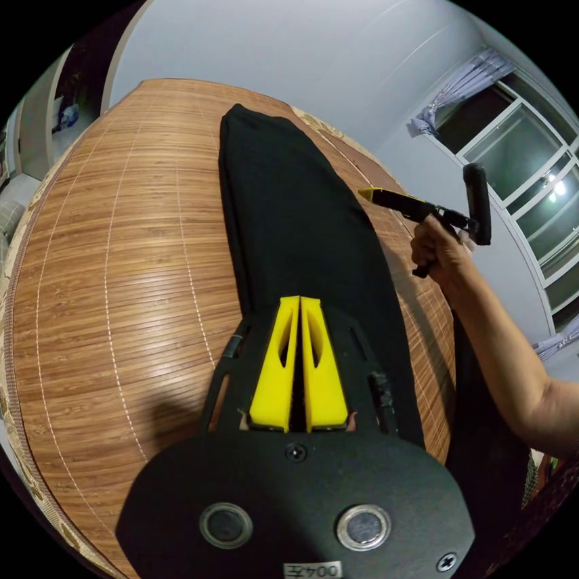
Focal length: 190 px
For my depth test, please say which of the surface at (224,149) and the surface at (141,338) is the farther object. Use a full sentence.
Depth comparison of the surface at (224,149) and the surface at (141,338): the farther is the surface at (224,149).
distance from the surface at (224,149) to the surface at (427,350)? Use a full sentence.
The 3D distance between the surface at (224,149) and the surface at (427,350) comes to 58.3cm.
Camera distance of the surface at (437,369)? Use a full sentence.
Seen from the camera, the surface at (437,369) lies at a depth of 32.3cm.
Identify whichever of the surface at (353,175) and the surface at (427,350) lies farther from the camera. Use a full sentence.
Seen from the camera, of the surface at (353,175) and the surface at (427,350) the further one is the surface at (353,175).
